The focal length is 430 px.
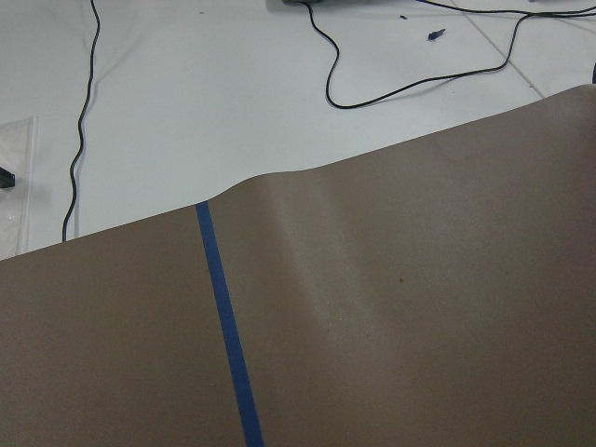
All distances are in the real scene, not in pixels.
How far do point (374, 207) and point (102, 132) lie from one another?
399 mm

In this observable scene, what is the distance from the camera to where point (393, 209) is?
329 mm

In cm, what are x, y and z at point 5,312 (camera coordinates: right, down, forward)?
(-21.2, 6.3, 31.2)

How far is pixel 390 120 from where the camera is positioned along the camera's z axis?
0.528m

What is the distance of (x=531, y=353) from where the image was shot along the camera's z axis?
26.3 cm

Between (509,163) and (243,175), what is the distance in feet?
0.919

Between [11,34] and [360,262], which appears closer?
[360,262]

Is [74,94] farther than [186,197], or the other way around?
[74,94]

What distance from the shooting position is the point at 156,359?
283 millimetres

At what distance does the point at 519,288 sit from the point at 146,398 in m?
0.250

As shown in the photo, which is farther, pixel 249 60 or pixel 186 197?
pixel 249 60

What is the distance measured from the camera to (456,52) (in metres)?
0.586

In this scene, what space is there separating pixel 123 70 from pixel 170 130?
15.8cm

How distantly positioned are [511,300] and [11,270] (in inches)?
14.28

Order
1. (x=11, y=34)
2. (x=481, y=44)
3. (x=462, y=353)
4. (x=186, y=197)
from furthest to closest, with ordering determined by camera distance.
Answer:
(x=11, y=34), (x=481, y=44), (x=186, y=197), (x=462, y=353)

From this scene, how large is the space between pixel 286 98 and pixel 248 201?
0.266 m

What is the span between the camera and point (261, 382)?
0.268 meters

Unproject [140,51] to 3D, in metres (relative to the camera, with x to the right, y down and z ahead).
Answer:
(-0.236, -0.261, 0.646)

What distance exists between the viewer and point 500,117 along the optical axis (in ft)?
1.212

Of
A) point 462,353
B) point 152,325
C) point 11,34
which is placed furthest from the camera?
point 11,34

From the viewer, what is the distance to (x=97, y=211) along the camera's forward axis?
0.489 metres

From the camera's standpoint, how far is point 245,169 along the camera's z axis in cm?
50.6

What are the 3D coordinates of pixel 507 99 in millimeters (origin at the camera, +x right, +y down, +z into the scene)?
(258, -156, 533)
